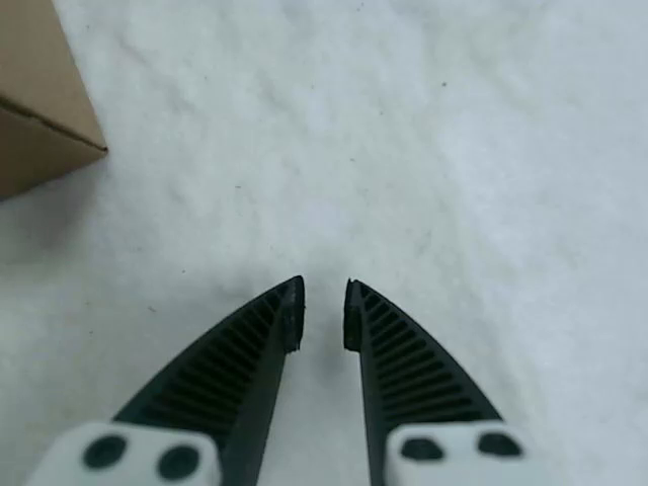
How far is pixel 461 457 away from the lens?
0.229ft

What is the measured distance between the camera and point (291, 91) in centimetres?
15.8

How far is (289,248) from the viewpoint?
153mm

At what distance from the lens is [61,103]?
0.135 metres

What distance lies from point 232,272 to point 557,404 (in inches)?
4.44

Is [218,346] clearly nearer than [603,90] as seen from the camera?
Yes

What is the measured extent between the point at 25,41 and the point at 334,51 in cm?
9.2

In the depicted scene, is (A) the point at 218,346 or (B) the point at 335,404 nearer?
(A) the point at 218,346

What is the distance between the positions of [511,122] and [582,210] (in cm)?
3.7

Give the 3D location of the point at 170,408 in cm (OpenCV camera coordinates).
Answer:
(-3.0, 3.1, 8.5)

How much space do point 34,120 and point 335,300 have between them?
0.098 metres

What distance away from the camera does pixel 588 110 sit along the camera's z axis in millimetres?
152

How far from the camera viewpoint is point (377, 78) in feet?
0.513

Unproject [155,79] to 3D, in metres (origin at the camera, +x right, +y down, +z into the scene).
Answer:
(-0.062, -0.058, 0.161)

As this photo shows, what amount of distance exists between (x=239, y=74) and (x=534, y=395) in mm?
144

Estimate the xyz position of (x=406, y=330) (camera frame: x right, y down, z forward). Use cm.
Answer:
(1.8, 2.1, 11.1)

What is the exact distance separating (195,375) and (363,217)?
0.257ft

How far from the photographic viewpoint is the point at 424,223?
5.96 inches

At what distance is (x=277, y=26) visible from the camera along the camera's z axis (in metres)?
0.160

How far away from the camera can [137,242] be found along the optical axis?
0.157 metres

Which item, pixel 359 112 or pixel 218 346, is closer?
pixel 218 346
